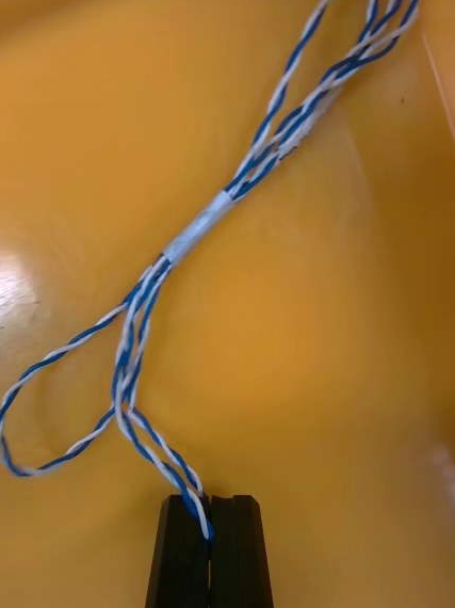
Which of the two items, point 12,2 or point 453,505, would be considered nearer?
point 12,2

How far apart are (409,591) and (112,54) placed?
157 millimetres

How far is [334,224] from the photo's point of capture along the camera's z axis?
0.337 ft

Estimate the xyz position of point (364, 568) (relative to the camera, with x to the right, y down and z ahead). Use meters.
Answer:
(0.037, 0.071, 0.113)

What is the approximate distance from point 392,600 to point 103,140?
0.463ft

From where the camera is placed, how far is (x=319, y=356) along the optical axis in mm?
106

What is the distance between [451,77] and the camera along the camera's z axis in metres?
0.10

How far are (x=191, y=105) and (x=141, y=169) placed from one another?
0.02 m

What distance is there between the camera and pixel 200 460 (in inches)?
4.23

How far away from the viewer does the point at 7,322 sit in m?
0.10

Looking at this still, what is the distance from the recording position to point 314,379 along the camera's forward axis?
107mm

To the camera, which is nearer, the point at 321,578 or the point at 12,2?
the point at 12,2

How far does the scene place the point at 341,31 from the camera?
9.7 cm

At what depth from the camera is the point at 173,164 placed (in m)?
0.10

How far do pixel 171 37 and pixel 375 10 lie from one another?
47 millimetres

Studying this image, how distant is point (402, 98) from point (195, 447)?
98 millimetres

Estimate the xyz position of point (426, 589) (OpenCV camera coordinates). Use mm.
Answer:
(54, 77, 115)

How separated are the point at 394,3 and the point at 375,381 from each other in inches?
3.47

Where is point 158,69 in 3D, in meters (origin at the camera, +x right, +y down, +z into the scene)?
(-0.016, -0.054, 0.097)

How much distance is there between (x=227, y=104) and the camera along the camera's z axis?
98 millimetres
